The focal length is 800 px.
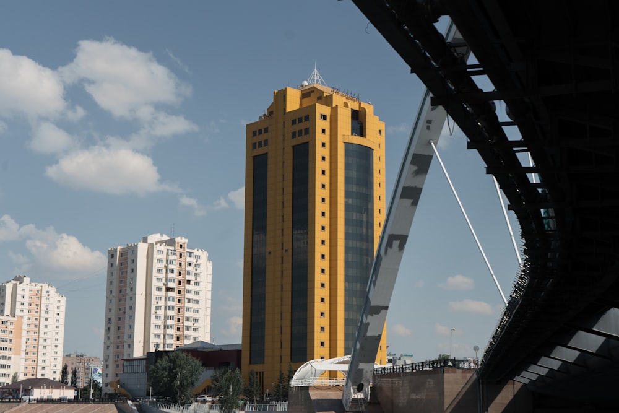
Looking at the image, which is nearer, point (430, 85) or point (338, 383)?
point (430, 85)

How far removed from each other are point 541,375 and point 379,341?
10280 mm

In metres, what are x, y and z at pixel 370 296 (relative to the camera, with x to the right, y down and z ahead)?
(3.59, 5.28, 47.06)

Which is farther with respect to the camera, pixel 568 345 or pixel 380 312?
pixel 380 312

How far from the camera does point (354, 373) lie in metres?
51.3

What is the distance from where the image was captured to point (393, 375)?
5262cm

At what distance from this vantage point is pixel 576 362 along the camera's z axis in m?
37.5

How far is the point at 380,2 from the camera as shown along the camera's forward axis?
9.20 metres

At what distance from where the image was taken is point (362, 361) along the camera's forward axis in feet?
166

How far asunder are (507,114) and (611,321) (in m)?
21.7

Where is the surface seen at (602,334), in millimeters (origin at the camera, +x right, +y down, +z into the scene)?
(11537, 5019, 31469)

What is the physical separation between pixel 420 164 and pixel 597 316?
44.9ft

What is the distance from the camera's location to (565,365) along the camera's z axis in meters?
39.7

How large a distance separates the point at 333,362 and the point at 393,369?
22.0 metres

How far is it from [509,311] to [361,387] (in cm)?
2419

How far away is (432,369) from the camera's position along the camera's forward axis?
157 feet

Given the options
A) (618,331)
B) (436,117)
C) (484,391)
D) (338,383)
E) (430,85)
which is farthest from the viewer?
(338,383)

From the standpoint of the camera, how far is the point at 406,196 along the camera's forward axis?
43156 mm

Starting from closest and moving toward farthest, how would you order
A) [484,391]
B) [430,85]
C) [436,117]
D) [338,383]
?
[430,85], [436,117], [484,391], [338,383]

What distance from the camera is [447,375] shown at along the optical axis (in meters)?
46.3

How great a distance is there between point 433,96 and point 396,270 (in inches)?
1384

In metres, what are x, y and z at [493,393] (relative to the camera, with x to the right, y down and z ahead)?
(11.06, 11.27, 48.19)

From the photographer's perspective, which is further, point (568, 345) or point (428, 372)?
point (428, 372)
